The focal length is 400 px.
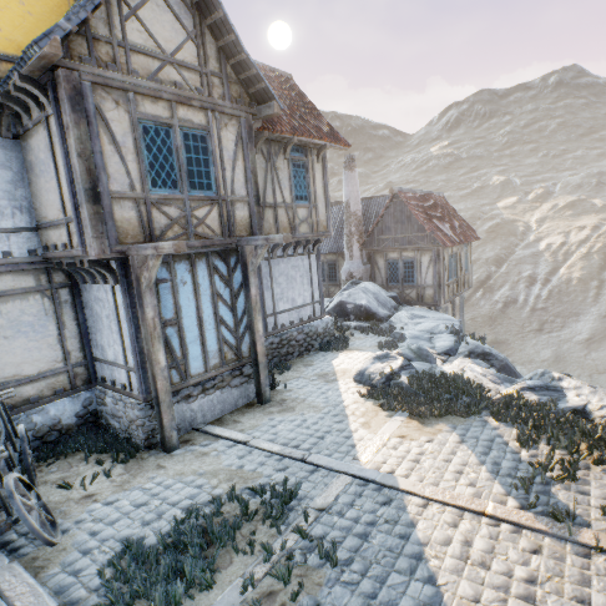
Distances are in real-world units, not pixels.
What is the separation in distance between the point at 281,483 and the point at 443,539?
8.94ft

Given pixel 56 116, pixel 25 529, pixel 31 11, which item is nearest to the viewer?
pixel 25 529

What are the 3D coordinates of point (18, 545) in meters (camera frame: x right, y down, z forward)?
(-4.08, 3.50, 5.90)

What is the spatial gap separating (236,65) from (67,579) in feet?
32.4

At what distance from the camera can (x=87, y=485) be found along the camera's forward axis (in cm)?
724

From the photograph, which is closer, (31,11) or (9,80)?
(9,80)

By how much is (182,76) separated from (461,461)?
30.0 ft

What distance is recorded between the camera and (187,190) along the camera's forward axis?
8.54 meters

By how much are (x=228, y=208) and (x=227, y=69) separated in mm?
3115

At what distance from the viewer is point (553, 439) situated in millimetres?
7054

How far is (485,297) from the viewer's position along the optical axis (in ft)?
142

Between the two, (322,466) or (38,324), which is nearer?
(322,466)

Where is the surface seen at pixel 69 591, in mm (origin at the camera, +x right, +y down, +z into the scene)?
(-2844, 3535, 4965)

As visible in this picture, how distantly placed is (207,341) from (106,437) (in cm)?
285

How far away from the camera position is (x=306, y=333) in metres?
14.0

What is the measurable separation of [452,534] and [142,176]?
309 inches

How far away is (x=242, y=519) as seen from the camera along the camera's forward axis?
19.3ft

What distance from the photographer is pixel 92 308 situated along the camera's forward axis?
29.7 feet

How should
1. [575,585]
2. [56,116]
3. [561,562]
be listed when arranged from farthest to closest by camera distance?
[56,116], [561,562], [575,585]

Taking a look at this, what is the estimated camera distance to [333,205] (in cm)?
2565

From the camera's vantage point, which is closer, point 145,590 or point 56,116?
point 145,590

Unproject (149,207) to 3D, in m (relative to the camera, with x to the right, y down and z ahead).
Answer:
(-2.93, -1.82, 7.89)

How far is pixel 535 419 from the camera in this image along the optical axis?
749 centimetres
